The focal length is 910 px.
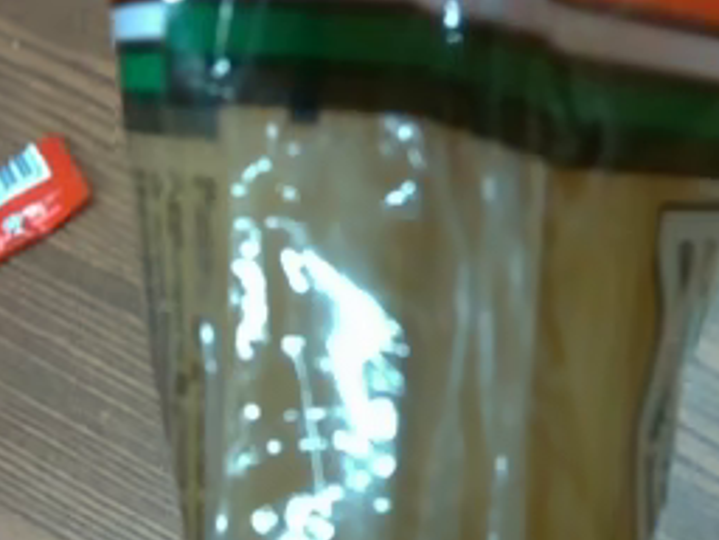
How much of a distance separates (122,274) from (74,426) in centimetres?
5.7

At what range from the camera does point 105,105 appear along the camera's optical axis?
14.18 inches

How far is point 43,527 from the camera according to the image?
1.071ft

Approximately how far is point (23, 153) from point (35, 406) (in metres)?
0.094

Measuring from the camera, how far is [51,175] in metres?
0.348

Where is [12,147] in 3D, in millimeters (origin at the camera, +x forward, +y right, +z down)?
(362, -133, -47)

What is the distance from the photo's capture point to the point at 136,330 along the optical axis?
13.30 inches

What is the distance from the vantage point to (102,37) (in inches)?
14.47

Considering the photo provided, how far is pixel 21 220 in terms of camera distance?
0.344 meters

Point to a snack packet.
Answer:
(405,358)

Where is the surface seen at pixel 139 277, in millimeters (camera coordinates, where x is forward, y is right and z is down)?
(341, -80, 3)

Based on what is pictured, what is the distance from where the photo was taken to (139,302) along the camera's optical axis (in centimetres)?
34.0

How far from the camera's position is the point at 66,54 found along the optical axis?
0.368 metres
